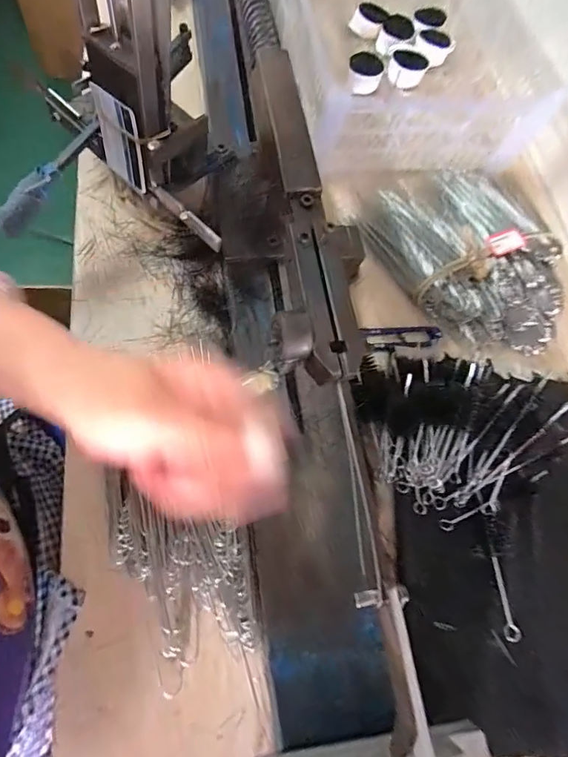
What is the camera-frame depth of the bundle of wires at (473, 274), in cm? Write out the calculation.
Opposite edges: (379, 188), (541, 351)
True size parallel to the image plane ≈ 25.7 cm
Apparent size = sqrt((541 - 379)^2 + (351 - 188)^2) = 230 px
Focal length ≈ 420 px
Depth = focal length * true size / apparent size = 420 * 25.7 / 230 = 46.9 cm
